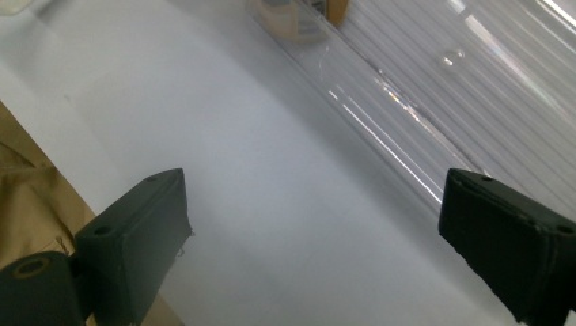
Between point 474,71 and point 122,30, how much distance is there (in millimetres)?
243

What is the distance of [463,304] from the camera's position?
0.172 m

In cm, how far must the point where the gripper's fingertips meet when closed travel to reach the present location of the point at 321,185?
7.7

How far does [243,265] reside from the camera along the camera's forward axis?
0.185 metres

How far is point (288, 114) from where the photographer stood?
0.638ft

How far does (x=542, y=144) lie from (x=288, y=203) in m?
0.162

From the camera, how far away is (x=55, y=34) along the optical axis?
215 millimetres

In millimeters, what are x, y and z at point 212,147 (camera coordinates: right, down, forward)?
(-50, -10, 196)

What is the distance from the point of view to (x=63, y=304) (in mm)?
51

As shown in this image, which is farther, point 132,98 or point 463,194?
point 132,98

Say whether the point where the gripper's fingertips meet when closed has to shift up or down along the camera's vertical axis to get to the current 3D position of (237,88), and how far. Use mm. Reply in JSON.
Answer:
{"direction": "up", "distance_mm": 56}

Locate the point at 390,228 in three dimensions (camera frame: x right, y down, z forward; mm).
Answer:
(63, 41, 181)

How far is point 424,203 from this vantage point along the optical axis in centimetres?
18.2

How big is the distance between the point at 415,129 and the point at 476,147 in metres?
0.039

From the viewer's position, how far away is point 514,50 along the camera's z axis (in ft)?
0.622

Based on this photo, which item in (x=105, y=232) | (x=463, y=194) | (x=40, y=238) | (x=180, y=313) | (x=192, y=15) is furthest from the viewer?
(x=40, y=238)

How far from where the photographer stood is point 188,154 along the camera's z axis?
0.197 meters

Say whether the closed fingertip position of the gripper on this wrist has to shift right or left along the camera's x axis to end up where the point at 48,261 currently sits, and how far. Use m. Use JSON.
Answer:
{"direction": "left", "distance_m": 0.057}

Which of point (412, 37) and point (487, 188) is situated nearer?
point (487, 188)

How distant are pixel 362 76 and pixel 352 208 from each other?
0.282ft

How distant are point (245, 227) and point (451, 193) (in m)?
0.128

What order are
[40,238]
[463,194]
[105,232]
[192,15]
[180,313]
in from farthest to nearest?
[40,238], [192,15], [180,313], [463,194], [105,232]

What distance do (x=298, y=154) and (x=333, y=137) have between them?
0.082 ft

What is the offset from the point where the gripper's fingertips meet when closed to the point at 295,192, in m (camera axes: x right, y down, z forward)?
(-0.004, 0.012, 0.076)

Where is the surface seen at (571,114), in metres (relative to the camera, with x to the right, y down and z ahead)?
(0.176, -0.030, 0.182)

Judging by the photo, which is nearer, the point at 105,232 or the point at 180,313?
the point at 105,232

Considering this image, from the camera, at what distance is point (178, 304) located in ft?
0.609
